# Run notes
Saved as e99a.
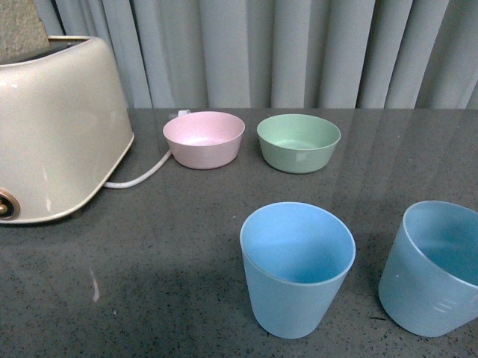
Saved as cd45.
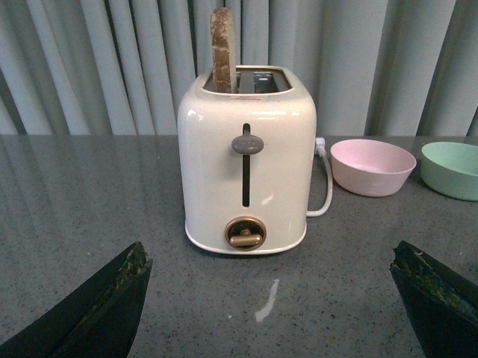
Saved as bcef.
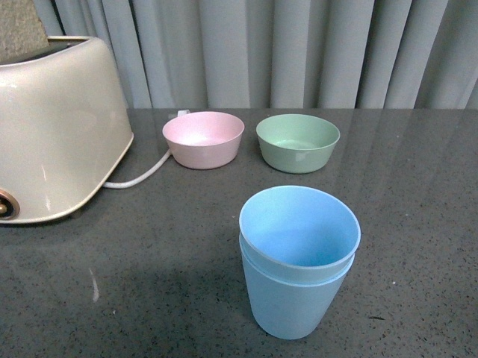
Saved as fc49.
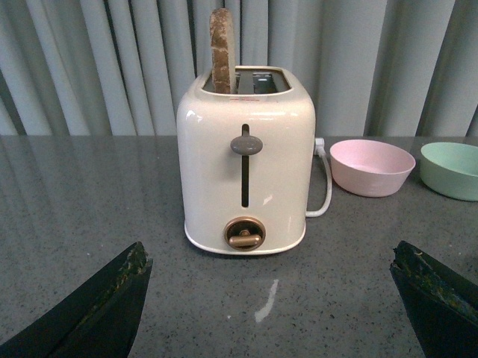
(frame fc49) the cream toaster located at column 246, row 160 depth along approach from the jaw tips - 5in
